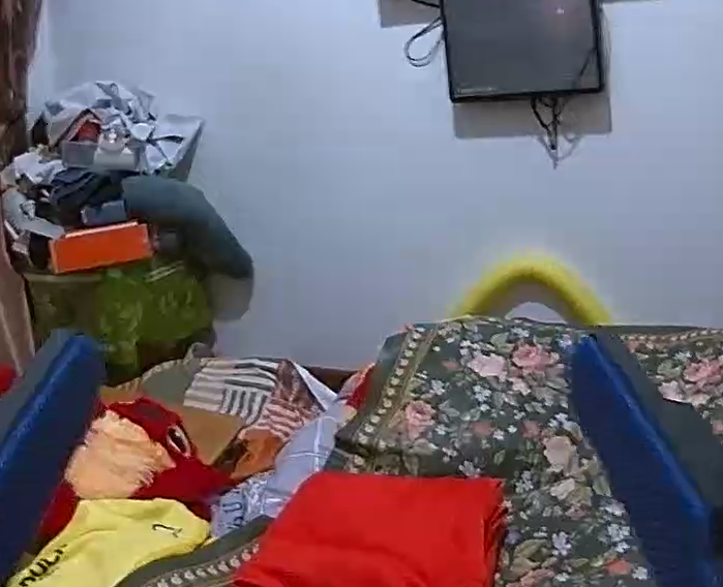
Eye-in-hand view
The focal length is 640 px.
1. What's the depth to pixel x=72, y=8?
194.8 centimeters or so.
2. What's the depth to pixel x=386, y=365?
90.5 centimeters or so.
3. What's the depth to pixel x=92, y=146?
170.2 centimeters or so.
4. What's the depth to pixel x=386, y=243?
177.2 centimeters or so.
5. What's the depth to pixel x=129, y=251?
160.2 centimeters or so.
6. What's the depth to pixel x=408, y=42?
156.5 centimeters or so.
